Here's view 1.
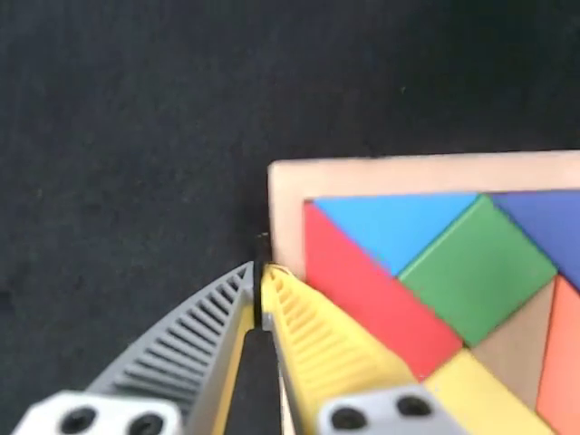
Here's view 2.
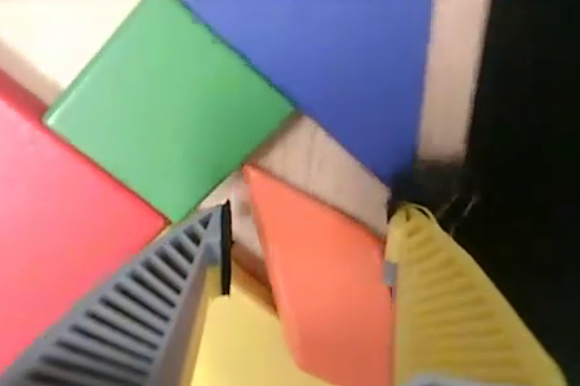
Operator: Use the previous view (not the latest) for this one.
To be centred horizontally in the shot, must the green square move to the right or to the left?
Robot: left
